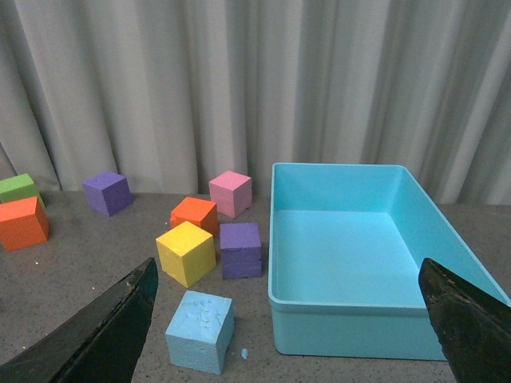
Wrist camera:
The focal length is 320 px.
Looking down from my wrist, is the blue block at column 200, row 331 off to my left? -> yes
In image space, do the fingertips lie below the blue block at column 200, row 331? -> No.
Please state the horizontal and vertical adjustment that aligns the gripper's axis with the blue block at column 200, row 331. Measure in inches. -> Shift 2.7 inches to the left and 8.8 inches down.
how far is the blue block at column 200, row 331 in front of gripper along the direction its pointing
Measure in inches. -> Something like 5.6 inches.
